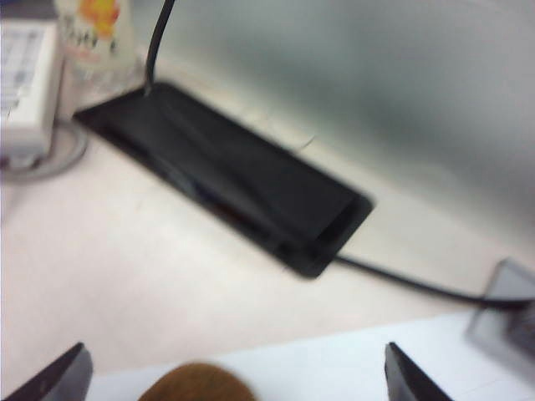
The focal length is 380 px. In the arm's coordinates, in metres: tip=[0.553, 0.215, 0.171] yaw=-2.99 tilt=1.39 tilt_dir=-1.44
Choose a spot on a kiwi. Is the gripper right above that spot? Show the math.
Kiwi: pixel (197, 383)
Where the gripper would land: below the picture
Gap right in the picture ≈ -0.011 m
Gap up in the picture ≈ 0.023 m
Picture right, in the arm's axes = (cos(yaw), sin(yaw)) = (cos(-2.99), sin(-2.99)) = (-0.989, -0.151)
Picture up, in the arm's axes = (-sin(yaw), cos(yaw)) = (0.151, -0.989)
Move = gap right × picture right + gap up × picture up = -0.011 × (-0.989, -0.151) + 0.023 × (0.151, -0.989) = (0.014, -0.021) m
Target = tip + move = (0.553, 0.215) + (0.014, -0.021) = (0.567, 0.194) m
Distance to move = √(0.014² + (-0.021)²) = 0.025 m
Lined up (within 0.02 m)? 0.025 ≥ 0.02, so no
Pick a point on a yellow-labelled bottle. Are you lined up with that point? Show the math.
Yellow-labelled bottle: pixel (96, 32)
Where the gripper would land: below the picture
Gap right in the picture ≈ -0.149 m
Gap up in the picture ≈ 0.301 m
Picture right, in the arm's axes = (cos(yaw), sin(yaw)) = (cos(-2.99), sin(-2.99)) = (-0.989, -0.151)
Picture up, in the arm's axes = (-sin(yaw), cos(yaw)) = (0.151, -0.989)
Move = gap right × picture right + gap up × picture up = -0.149 × (-0.989, -0.151) + 0.301 × (0.151, -0.989) = (0.193, -0.275) m
Target = tip + move = (0.553, 0.215) + (0.193, -0.275) = (0.746, -0.060) m
Distance to move = √(0.193² + (-0.275)²) = 0.336 m
Lined up (within 0.02 m)? 0.336 ≥ 0.02, so no
